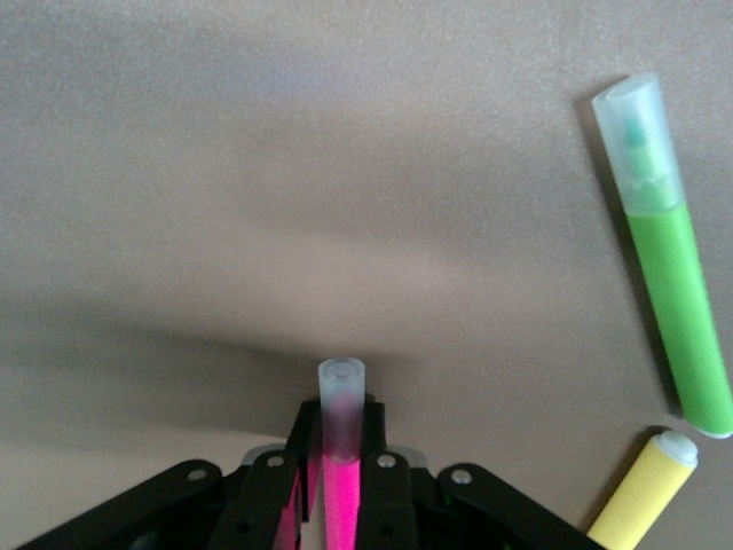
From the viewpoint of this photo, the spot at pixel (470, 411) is 0.163 meters away.
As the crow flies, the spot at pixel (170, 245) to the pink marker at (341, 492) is 0.102 meters.
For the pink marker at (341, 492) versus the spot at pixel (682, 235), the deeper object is the pink marker at (341, 492).
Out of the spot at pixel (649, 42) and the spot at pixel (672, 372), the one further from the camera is the spot at pixel (672, 372).
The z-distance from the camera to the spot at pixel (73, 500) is 0.173 meters.
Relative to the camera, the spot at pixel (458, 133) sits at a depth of 0.123 meters.
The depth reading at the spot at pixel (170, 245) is 0.133 meters.
